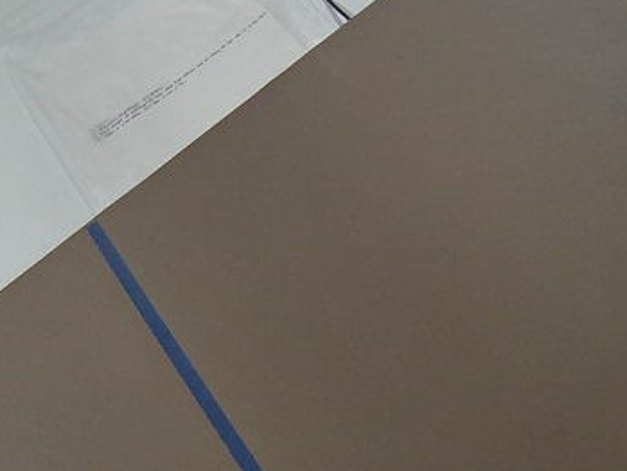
point (311,54) depth value (centimetres)	63.3
point (13,349) camera range (centimetres)	58.8
farther object (point (139,62) | point (378,110))	point (139,62)
point (157,101) z-depth (centimetres)	80.5
point (322,313)–point (157,101) distance (centimetres)	36.0
point (322,313) depth from viewpoint (centimetres)	53.2
depth reading for point (552,180) (centimetres)	52.7
